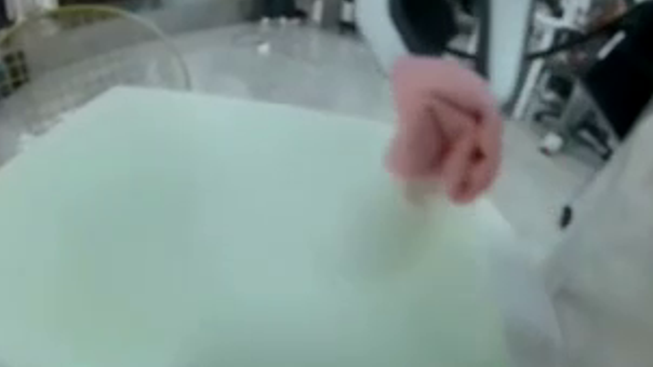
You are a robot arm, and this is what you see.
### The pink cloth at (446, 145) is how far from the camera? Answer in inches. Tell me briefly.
The camera is separated from the pink cloth at (446, 145) by 5.1 in.

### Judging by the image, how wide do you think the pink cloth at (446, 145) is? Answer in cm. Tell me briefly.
To fit around the pink cloth at (446, 145), the fingers should spread 4.1 cm.

